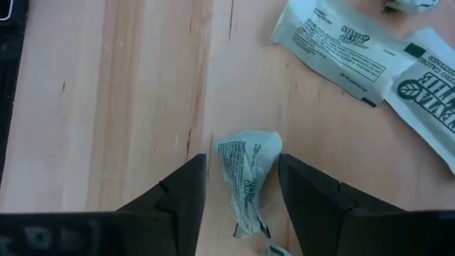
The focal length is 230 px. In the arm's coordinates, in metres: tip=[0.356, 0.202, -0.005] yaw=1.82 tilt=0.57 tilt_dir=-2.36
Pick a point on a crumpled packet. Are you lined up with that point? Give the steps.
Crumpled packet: at (245, 174)
Where the gripper would land: (248, 166)
Error right in the picture ≈ -0.001 m
Error up in the picture ≈ -0.004 m
Picture right, in the arm's axes = (cos(yaw), sin(yaw)) = (cos(1.82), sin(1.82)) = (-0.247, 0.969)
Picture up, in the arm's axes = (-sin(yaw), cos(yaw)) = (-0.969, -0.247)
Move = error right × picture right + error up × picture up = -0.001 × (-0.247, 0.969) + (-0.004) × (-0.969, -0.247) = (0.004, 0.000) m
Target = tip + move = (0.356, 0.202) + (0.004, 0.000) = (0.360, 0.202) m
Distance to move = √(0.004² + 0.000²) = 0.004 m
Lined up (within 0.02 m)? 0.004 < 0.02, so yes
